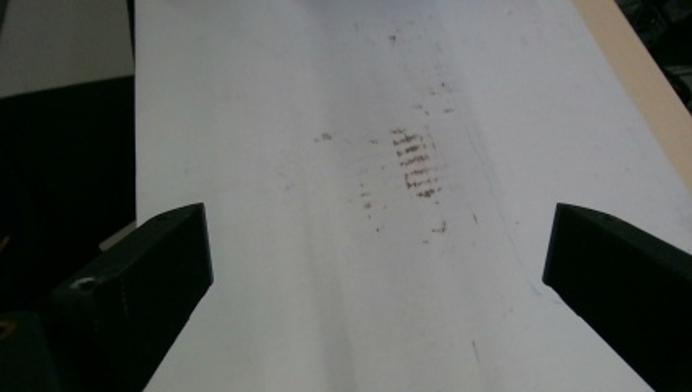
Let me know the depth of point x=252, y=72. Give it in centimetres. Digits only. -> 33.9
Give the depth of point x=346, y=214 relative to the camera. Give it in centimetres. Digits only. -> 29.7
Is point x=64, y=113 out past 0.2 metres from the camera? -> yep
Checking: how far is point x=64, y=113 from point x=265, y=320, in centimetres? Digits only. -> 36.5
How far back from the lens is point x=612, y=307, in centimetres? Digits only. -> 7.8
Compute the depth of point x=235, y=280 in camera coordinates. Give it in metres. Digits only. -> 0.268
